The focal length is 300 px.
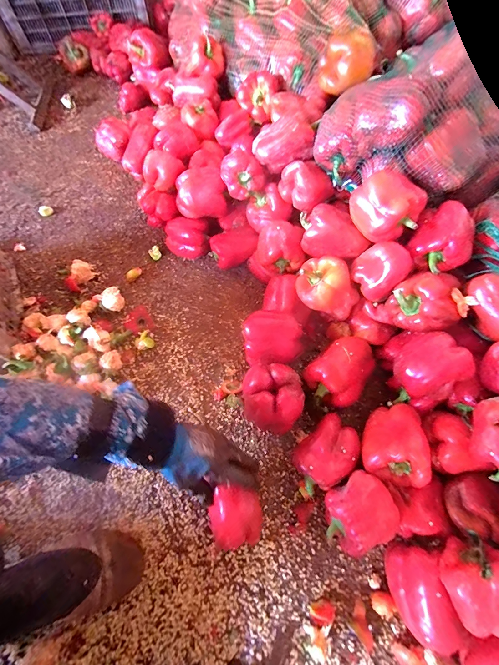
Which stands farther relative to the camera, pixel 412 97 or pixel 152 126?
pixel 152 126

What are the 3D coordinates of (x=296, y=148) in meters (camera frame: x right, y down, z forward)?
(0.089, -0.352, 0.580)

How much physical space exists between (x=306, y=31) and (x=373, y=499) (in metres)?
0.972

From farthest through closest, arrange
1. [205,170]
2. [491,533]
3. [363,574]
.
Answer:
[205,170] → [363,574] → [491,533]

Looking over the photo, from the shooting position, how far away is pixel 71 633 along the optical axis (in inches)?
16.67

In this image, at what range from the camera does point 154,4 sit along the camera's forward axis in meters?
1.084

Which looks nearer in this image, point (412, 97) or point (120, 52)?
point (412, 97)

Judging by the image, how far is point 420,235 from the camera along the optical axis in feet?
1.669

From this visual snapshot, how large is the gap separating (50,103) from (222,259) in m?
0.894

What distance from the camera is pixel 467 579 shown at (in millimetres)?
361

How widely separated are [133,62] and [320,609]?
4.634 feet

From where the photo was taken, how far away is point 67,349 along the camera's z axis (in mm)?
592

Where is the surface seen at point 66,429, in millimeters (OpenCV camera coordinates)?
(-198, 105, 328)

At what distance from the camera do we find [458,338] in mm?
530

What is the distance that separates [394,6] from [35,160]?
3.415 feet

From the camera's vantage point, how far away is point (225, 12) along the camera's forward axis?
78.8 cm

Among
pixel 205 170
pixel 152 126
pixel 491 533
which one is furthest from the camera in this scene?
pixel 152 126

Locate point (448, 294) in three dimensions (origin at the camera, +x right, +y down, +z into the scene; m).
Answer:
(0.315, -0.059, 0.479)

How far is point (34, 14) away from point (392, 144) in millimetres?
1406

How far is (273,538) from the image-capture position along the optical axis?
48.1 centimetres

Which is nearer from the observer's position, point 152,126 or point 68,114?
point 152,126

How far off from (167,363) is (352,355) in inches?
13.94

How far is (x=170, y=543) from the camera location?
0.477 metres
